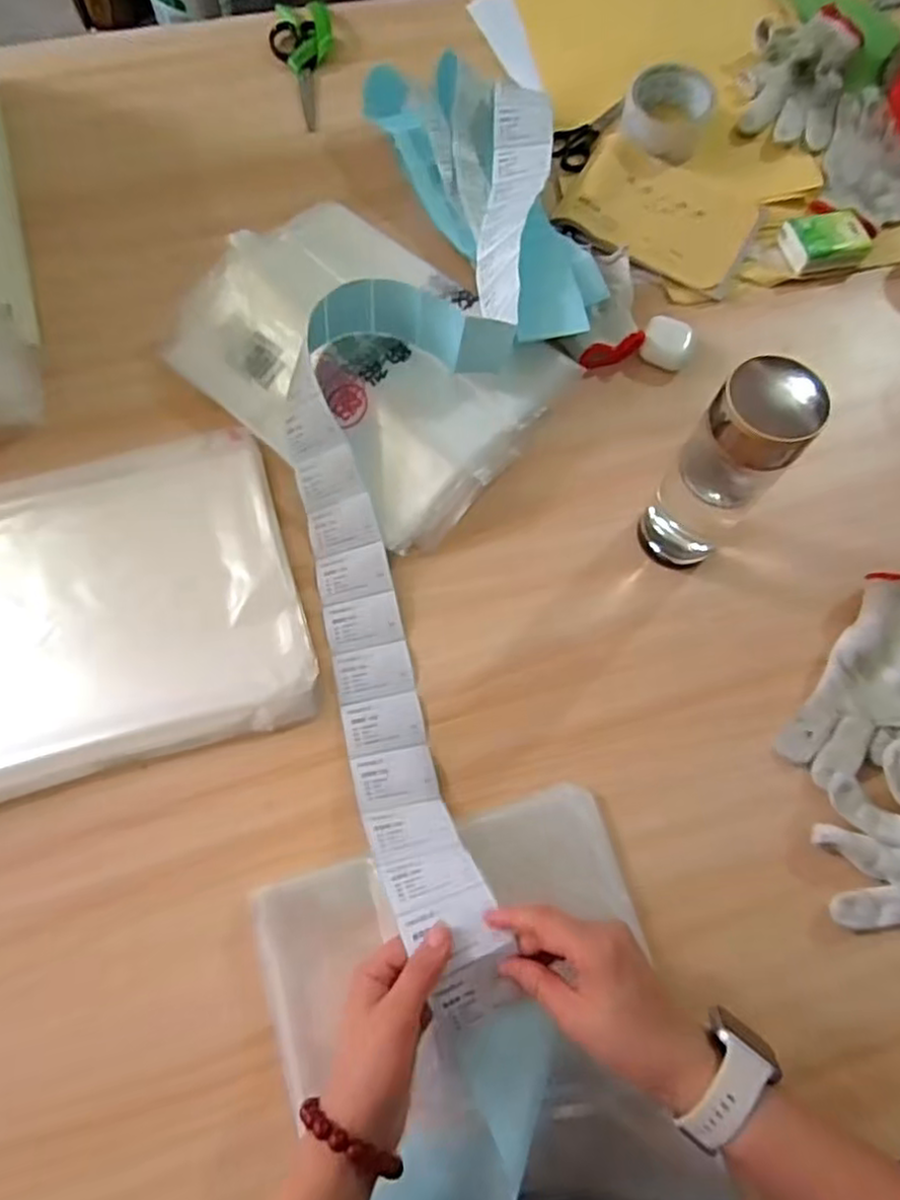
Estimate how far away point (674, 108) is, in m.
0.696
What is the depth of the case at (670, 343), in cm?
64.5
